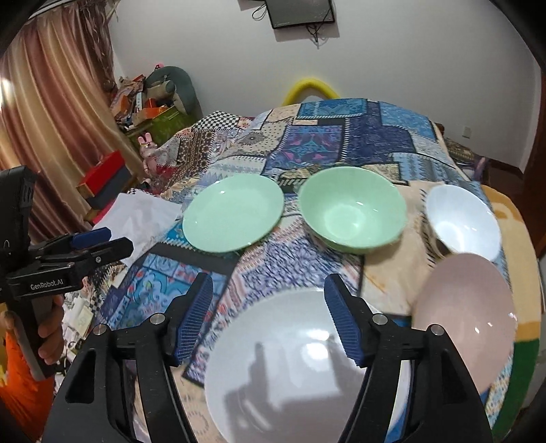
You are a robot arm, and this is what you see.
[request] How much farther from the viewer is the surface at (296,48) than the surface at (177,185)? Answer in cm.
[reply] 22.9 centimetres.
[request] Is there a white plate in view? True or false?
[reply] True.
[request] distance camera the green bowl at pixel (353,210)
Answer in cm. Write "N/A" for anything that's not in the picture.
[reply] 30.2 centimetres.
